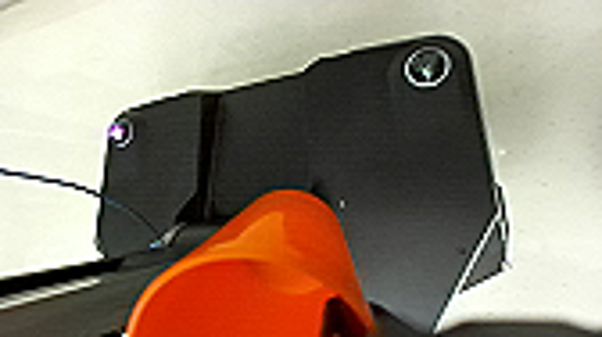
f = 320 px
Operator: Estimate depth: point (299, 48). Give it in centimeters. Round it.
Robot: 81
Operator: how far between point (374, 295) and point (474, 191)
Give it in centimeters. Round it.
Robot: 17
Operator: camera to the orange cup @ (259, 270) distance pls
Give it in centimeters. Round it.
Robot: 17
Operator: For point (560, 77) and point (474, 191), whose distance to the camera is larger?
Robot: point (560, 77)
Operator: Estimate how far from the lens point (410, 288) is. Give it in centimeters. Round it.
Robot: 38
